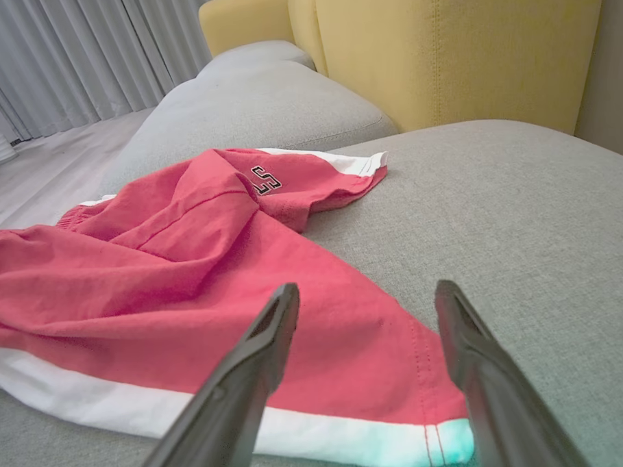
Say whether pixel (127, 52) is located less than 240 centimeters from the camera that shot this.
no
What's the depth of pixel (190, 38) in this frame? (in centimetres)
324
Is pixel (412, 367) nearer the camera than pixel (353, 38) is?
yes
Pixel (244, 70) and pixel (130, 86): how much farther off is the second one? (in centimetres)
212
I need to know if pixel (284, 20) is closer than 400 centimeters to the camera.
yes
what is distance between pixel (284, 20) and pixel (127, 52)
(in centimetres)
161
